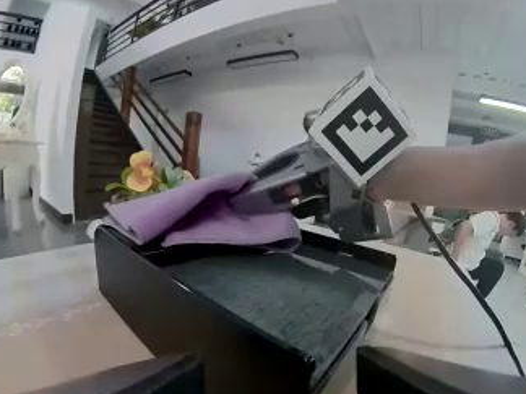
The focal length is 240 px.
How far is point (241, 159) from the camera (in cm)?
371.9
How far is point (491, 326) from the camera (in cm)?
26.2
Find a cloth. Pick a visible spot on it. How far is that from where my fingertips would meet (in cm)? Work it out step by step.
Where the fingertips would meet: pixel (299, 346), depth ~ 11.0 cm
Cloth: pixel (194, 213), depth ~ 24.4 cm
Forward = object depth - fingertip depth = 24.4 - 11.0 = 13.4 cm
Right of the fingertips ~ -10.0 cm
Down from the fingertips ~ -7.5 cm
Total distance = sqrt(forward**2 + right**2 + down**2) = sqrt(13.4**2 + (-10.0)**2 + (-7.5)**2) = 18.3 cm
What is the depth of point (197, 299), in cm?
11.8
